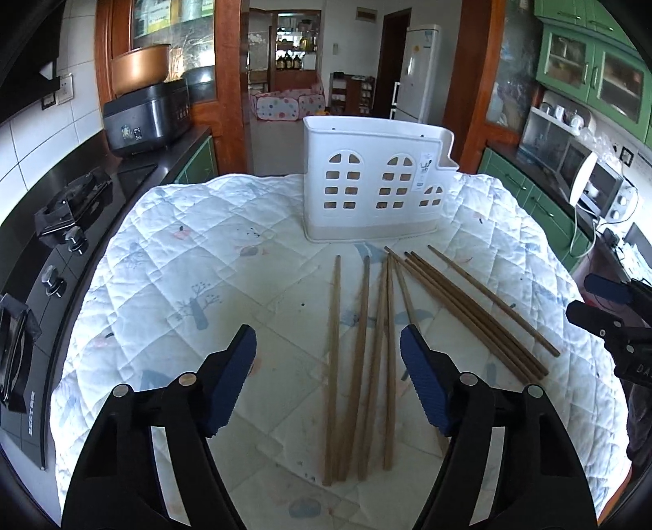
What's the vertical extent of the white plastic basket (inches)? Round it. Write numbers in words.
Five inches
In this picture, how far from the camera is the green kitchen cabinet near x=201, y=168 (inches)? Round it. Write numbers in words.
Twenty-nine inches
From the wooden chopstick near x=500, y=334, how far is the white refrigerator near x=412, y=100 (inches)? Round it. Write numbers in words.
Eighty-two inches
